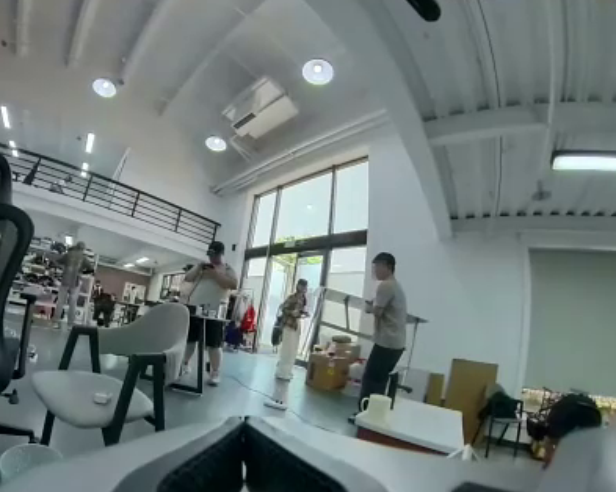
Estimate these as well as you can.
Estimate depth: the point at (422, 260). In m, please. 3.581m
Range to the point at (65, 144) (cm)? 350.3cm
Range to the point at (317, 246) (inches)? 195.8in
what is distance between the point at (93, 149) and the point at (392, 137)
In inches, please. 245.5in
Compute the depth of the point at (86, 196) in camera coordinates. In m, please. 3.758m
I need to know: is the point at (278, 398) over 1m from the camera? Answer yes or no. yes
